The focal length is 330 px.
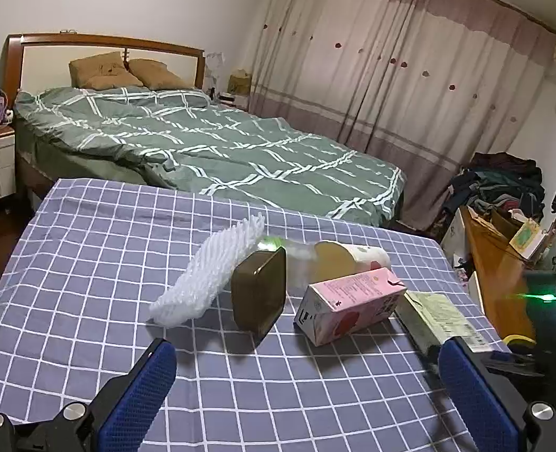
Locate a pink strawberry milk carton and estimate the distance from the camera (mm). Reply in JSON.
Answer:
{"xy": [349, 302], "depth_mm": 279}

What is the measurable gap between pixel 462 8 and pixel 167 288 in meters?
3.331

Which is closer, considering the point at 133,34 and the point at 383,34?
the point at 133,34

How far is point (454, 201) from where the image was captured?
212.1cm

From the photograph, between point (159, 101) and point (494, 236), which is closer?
point (494, 236)

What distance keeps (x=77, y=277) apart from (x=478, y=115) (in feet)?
10.219

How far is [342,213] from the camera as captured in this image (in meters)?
1.024

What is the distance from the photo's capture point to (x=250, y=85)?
3284 mm

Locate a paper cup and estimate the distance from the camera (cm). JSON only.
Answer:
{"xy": [352, 260], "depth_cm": 32.7}

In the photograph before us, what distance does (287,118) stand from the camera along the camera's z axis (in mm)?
3188

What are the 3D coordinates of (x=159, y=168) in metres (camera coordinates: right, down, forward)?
(-0.396, -0.194, 1.027)

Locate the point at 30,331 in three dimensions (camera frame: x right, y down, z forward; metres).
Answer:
(-0.206, 0.080, 0.200)

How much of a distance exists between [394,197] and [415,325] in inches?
55.68

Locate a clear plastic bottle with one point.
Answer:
(299, 263)

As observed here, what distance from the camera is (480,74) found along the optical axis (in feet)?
7.541

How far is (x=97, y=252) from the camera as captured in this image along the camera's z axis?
31.6 centimetres

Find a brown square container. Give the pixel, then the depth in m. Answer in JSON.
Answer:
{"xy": [260, 294], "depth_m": 0.269}

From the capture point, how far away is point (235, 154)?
135.0 centimetres

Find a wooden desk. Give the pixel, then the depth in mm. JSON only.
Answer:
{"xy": [500, 270], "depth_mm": 1106}

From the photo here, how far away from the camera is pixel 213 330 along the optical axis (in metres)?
0.270

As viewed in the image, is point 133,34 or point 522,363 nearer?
point 522,363

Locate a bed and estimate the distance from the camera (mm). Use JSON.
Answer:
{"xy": [212, 149], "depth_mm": 1338}

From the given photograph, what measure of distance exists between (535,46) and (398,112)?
5.288ft
